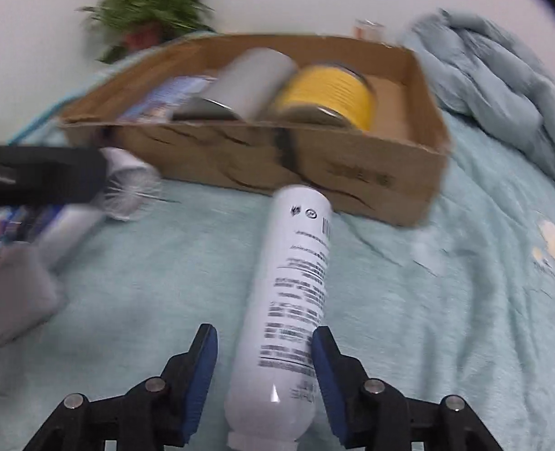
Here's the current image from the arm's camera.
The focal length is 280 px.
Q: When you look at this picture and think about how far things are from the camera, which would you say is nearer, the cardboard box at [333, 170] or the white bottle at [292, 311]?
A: The white bottle.
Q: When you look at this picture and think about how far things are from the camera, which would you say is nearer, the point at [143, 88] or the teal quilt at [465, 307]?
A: The teal quilt at [465, 307].
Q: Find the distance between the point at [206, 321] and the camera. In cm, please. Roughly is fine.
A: Depth: 15 cm.
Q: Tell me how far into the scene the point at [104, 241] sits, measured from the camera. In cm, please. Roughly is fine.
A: Close to 20 cm.
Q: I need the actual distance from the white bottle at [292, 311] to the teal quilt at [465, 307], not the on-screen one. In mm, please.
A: Approximately 137 mm.
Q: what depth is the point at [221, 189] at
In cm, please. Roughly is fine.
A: Roughly 22 cm.
